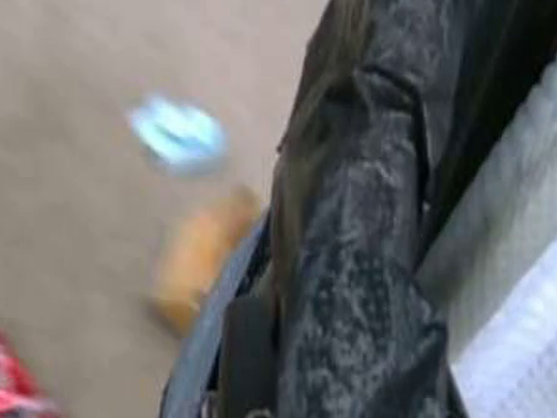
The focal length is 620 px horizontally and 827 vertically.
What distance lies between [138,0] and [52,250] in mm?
430

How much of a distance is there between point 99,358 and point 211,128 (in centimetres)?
35.7

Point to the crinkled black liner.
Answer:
(353, 338)

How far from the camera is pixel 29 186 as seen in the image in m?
0.70

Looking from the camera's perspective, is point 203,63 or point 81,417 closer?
point 81,417

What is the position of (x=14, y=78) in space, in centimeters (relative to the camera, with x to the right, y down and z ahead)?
(-33.5, -12.3, 78.2)

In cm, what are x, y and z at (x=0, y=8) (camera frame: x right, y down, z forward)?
(-37.4, -20.2, 83.5)

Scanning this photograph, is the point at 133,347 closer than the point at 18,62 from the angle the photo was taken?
Yes

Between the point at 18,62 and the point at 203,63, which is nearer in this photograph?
the point at 18,62

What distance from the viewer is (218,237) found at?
2.638ft

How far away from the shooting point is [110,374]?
62.9 cm

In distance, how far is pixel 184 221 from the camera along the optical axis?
794 millimetres

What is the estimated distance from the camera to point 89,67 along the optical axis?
0.86 metres

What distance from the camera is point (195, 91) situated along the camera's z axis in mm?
948

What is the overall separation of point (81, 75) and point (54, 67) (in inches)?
1.38

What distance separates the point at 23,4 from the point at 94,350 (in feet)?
1.40

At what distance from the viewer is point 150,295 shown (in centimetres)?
70.7

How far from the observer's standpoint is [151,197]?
0.79 meters
